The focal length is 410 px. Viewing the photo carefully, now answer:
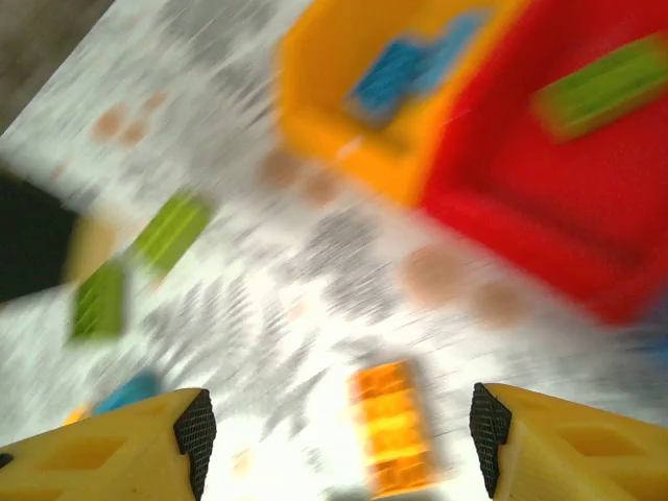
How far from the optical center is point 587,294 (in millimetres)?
194

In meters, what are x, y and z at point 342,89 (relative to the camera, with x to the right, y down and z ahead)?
(0.004, -0.123, 0.310)

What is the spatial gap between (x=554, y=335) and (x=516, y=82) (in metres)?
0.15

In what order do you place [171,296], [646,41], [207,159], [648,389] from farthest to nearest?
[207,159] → [171,296] → [646,41] → [648,389]

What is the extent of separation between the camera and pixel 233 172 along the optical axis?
13.23 inches

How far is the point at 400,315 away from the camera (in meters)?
0.25

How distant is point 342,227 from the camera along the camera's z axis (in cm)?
28.7

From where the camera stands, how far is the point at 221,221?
1.059 feet

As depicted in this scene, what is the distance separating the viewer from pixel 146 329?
0.31 metres

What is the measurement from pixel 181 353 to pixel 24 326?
0.564ft

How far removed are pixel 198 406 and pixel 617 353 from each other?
0.716 feet

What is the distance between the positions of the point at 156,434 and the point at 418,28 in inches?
13.41

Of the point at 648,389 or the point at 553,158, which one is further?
the point at 553,158

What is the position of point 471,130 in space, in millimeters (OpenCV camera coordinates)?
(72, -64, 219)

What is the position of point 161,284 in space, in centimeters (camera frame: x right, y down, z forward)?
(-13.9, 2.7, 32.2)

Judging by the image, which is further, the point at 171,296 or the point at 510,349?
the point at 171,296

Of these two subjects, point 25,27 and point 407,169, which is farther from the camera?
point 25,27

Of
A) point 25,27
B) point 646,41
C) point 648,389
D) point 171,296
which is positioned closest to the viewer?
point 648,389

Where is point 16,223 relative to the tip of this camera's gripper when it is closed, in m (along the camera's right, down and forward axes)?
(-0.110, -0.045, 0.044)

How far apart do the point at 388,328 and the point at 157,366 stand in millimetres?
174

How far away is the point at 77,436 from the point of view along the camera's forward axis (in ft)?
0.23

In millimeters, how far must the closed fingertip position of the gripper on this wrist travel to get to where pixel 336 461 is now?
169

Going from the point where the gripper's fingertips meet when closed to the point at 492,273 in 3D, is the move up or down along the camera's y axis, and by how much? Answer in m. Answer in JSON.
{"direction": "up", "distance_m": 0.021}

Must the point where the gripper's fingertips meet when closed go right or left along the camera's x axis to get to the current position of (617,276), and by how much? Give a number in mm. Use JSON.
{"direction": "right", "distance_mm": 126}

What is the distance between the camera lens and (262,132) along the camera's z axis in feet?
1.12

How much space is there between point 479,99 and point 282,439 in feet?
0.74

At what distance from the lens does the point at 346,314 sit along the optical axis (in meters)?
0.27
